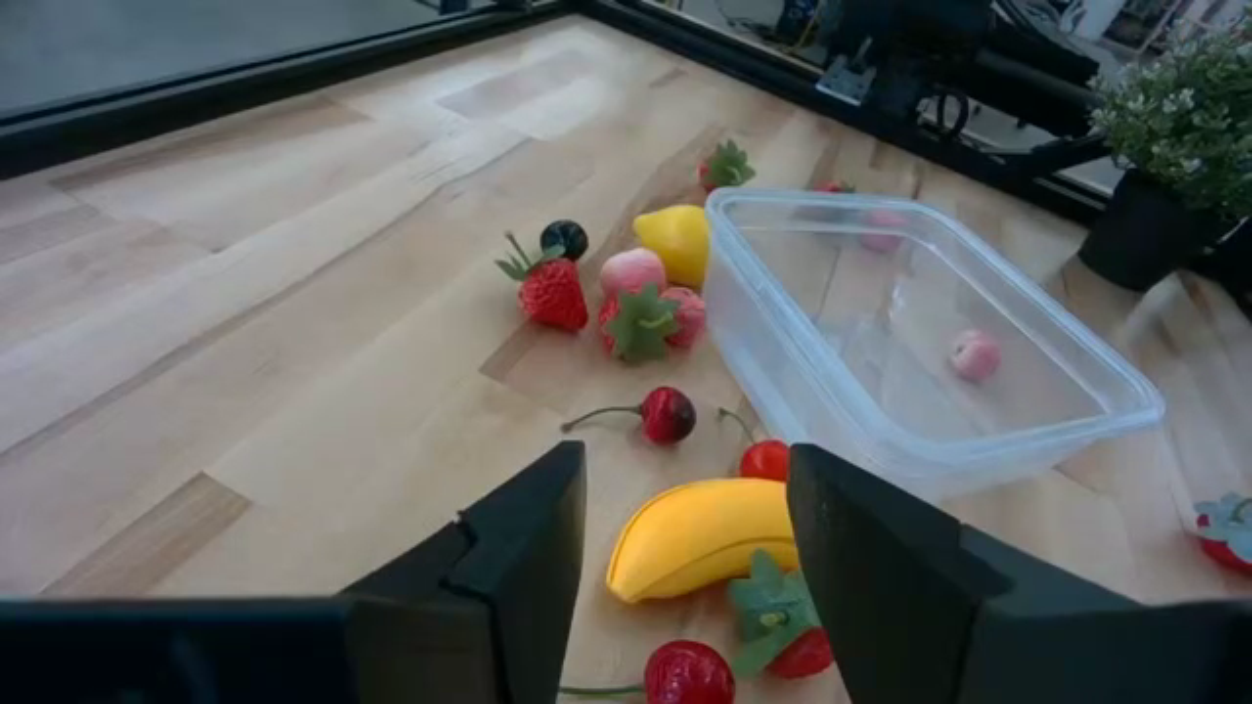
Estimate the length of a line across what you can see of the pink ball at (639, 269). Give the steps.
Physical size ≈ 3.1 cm
Opposite edges: (602, 275), (664, 266)
Apparent size = sqrt((664 - 602)^2 + (275 - 266)^2) = 63 px
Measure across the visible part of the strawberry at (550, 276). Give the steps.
Physical size ≈ 2.8 cm
Opposite edges: (518, 295), (575, 263)
Apparent size = sqrt((575 - 518)^2 + (295 - 263)^2) = 65 px
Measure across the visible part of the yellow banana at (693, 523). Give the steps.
Physical size ≈ 3.2 cm
Opposite edges: (685, 486), (707, 583)
Apparent size = sqrt((707 - 685)^2 + (583 - 486)^2) = 99 px
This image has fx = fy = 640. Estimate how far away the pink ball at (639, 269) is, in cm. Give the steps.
Distance = focal length * physical size / apparent size = 640 * 3.1 / 63 = 31.5 cm
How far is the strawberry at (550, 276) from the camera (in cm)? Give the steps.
Distance = focal length * physical size / apparent size = 640 * 2.8 / 65 = 27.6 cm
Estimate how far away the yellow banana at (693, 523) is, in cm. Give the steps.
Distance = focal length * physical size / apparent size = 640 * 3.2 / 99 = 20.7 cm
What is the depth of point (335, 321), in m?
0.248
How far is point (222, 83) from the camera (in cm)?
34.5
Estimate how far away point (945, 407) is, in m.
0.290
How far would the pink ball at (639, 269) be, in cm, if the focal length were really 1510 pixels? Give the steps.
Distance = focal length * physical size / apparent size = 1510 * 3.1 / 63 = 74.3 cm
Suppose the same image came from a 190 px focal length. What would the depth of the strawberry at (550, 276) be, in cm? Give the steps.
Distance = focal length * physical size / apparent size = 190 * 2.8 / 65 = 8.2 cm
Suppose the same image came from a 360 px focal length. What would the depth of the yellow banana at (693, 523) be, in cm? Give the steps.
Distance = focal length * physical size / apparent size = 360 * 3.2 / 99 = 11.6 cm
